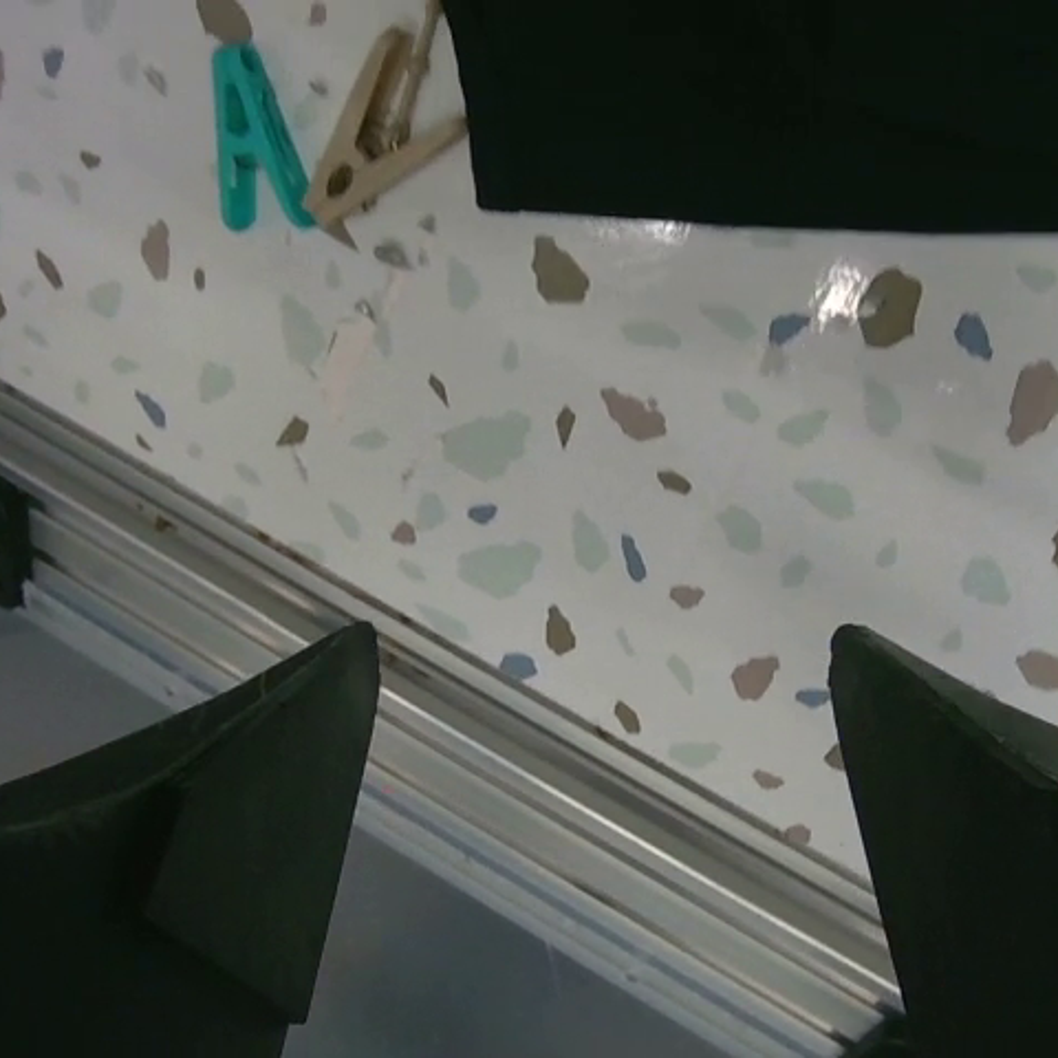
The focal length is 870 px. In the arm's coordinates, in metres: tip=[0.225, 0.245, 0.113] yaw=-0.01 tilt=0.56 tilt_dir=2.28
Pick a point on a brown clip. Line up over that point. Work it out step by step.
Brown clip: at (375, 153)
Where the gripper would land: (752, 446)
Gap right in the picture ≈ -0.105 m
Gap up in the picture ≈ 0.073 m
Picture right, in the arm's axes = (cos(yaw), sin(yaw)) = (cos(-0.01), sin(-0.01)) = (1.000, -0.010)
Picture up, in the arm's axes = (-sin(yaw), cos(yaw)) = (0.010, 1.000)
Move = gap right · picture right + gap up · picture up = -0.105 · (1.000, -0.010) + 0.073 · (0.010, 1.000) = (-0.104, 0.074) m
Target = tip + move = (0.225, 0.245) + (-0.104, 0.074) = (0.121, 0.319) m
Distance to move = √((-0.104)² + 0.074²) = 0.128 m
Lined up to begin with (within 0.02 m)? 0.128 ≥ 0.02, so no
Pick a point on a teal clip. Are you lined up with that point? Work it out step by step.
Teal clip: at (252, 133)
Where the gripper would land: (752, 446)
Gap right in the picture ≈ -0.144 m
Gap up in the picture ≈ 0.078 m
Picture right, in the arm's axes = (cos(yaw), sin(yaw)) = (cos(-0.01), sin(-0.01)) = (1.000, -0.010)
Picture up, in the arm's axes = (-sin(yaw), cos(yaw)) = (0.010, 1.000)
Move = gap right · picture right + gap up · picture up = -0.144 · (1.000, -0.010) + 0.078 · (0.010, 1.000) = (-0.143, 0.079) m
Target = tip + move = (0.225, 0.245) + (-0.143, 0.079) = (0.082, 0.324) m
Distance to move = √((-0.143)² + 0.079²) = 0.163 m
Lined up (within 0.02 m)? 0.163 ≥ 0.02, so no
